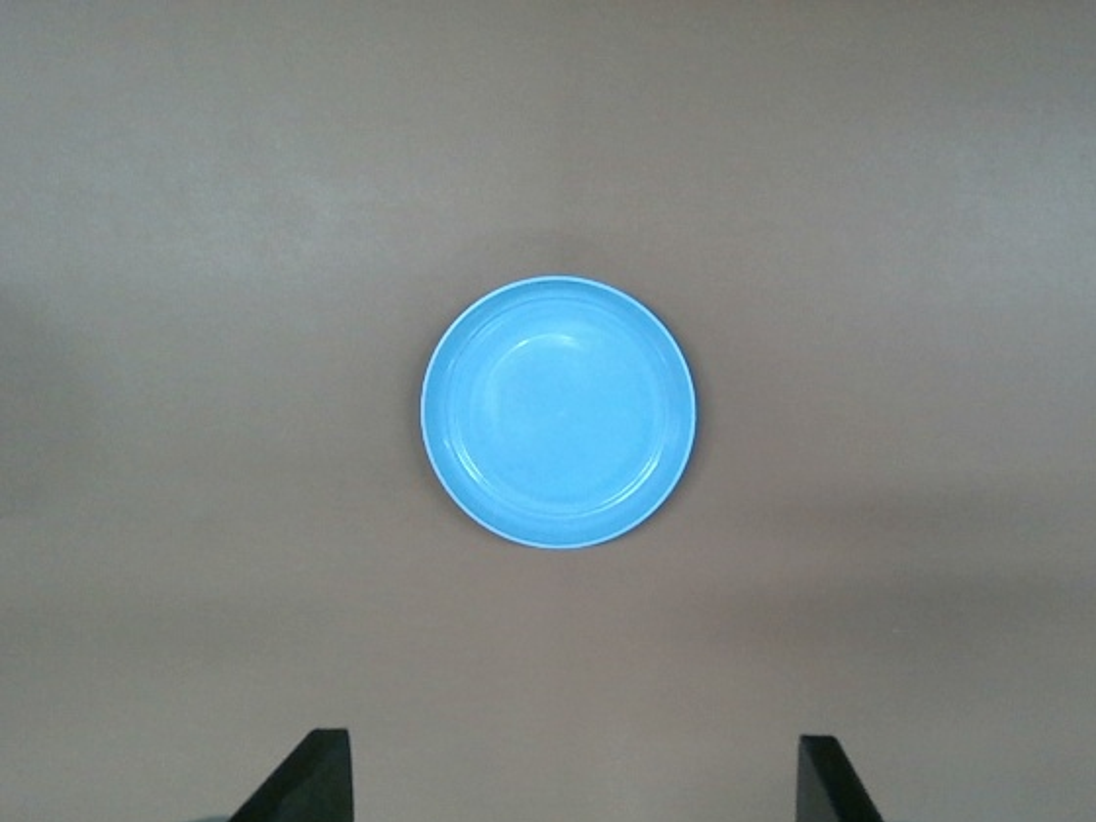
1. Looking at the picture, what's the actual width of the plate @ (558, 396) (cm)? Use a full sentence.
Measured across, the plate @ (558, 396) comes to 20cm.
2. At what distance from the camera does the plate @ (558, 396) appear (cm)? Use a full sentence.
The z-distance from the camera to the plate @ (558, 396) is 57cm.
